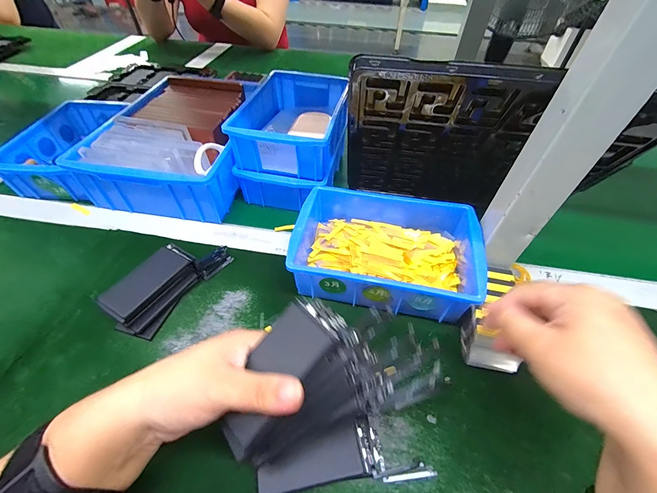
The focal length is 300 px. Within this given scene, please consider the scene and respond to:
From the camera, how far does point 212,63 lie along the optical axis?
834mm

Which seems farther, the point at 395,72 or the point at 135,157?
the point at 135,157

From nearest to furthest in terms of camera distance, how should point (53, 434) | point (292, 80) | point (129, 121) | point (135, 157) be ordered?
point (53, 434) < point (135, 157) < point (129, 121) < point (292, 80)

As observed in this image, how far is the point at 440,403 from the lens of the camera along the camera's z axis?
11.01 inches

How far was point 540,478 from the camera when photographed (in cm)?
24.1

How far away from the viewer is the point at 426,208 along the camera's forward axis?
373 mm

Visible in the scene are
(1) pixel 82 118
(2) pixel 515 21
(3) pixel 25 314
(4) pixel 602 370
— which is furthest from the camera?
(2) pixel 515 21

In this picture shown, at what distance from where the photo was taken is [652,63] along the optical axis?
186mm

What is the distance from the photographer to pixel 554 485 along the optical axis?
0.771 feet

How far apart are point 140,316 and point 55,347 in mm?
90

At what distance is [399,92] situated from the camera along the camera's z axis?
0.918ft

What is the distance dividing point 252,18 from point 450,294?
924mm

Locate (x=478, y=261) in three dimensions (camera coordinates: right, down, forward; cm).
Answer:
(15.1, 1.5, 30.3)

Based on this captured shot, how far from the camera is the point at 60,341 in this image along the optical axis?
0.312 metres

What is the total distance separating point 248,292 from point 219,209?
136mm

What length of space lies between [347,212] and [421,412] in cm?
24.4

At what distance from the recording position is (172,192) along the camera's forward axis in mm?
389

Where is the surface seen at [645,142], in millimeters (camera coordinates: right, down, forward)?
(297, -97, 283)

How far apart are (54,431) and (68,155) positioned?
36.3 cm

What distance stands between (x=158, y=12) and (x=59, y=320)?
3.018 ft

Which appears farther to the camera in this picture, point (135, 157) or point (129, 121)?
point (129, 121)

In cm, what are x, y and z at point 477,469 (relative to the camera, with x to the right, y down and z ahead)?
(12.2, 18.2, 24.7)

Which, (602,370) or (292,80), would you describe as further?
(292,80)
